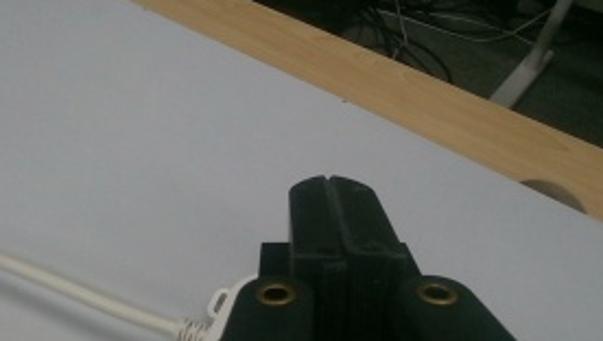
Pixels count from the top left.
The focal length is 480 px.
What's the range from the camera to the spot at pixel (217, 33)? Give it in centimeters.
approx. 40.3 centimeters
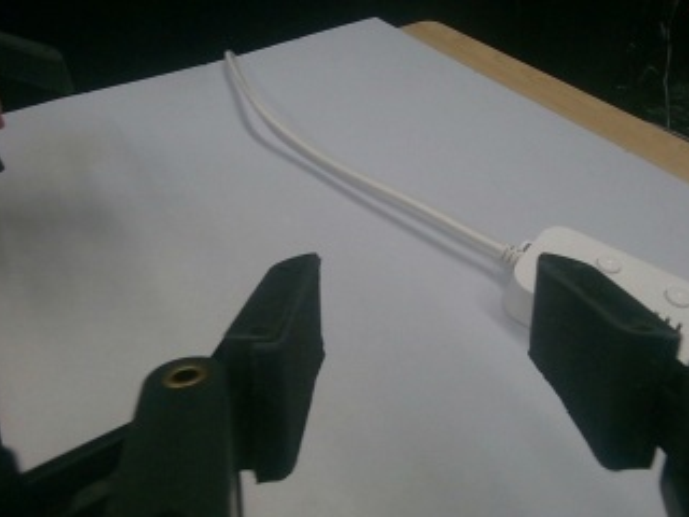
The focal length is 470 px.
What's the range from the camera to the spot at pixel (268, 425)? Give it in centimeters.
approx. 7.2 centimeters
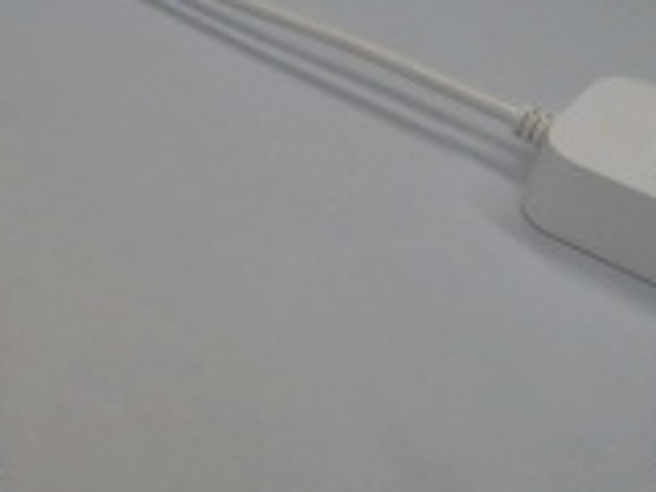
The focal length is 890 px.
What's the range from the camera to the spot at pixel (608, 362)? Give it in centimeters.
approx. 27.3 centimeters
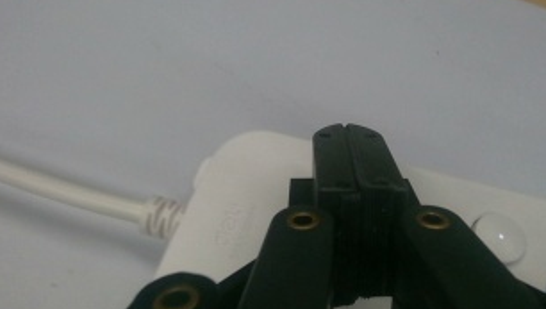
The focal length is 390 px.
What's the range from the camera to the spot at pixel (316, 91)? Give it in centimeters.
approx. 17.4 centimeters
